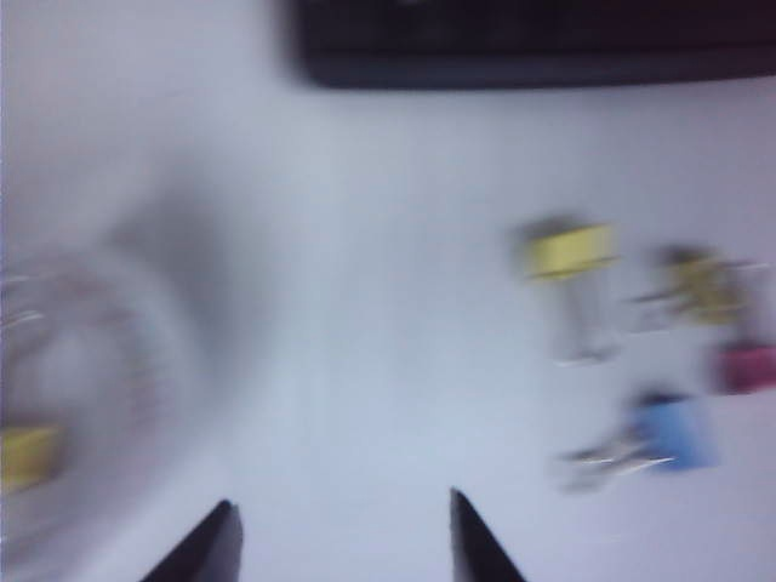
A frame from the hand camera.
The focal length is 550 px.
Q1. Of the two sideways gaps around the pink binder clip @ column 748, row 367, is the gap to the left border the smaller one?
A. yes
B. no
A1. B

Q2. If you kept only the pixel columns with index above width / 2, would the blue binder clip @ column 673, row 432 still be visible?
A. yes
B. no
A2. A

Q3. Sliding the camera sideways to get the pink binder clip @ column 748, row 367 out of the shot quickest, which way should it move, left or right?
A. left
B. right
A3. A

